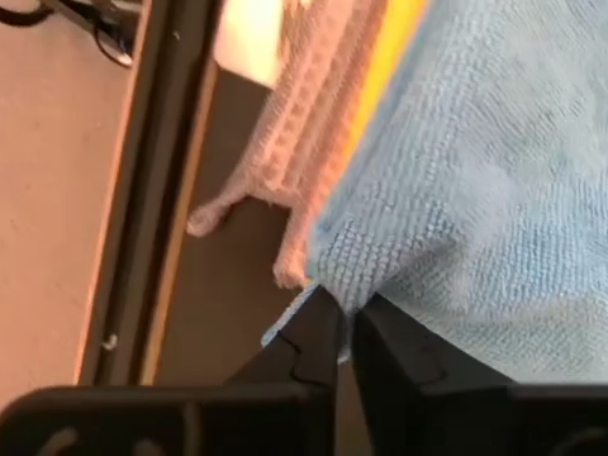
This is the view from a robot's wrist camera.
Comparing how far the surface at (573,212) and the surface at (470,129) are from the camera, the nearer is the surface at (470,129).
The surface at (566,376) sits 0.138 m from the camera.
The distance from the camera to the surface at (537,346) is 0.134 m.
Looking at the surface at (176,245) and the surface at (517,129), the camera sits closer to the surface at (517,129).
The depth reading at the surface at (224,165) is 0.162 m.
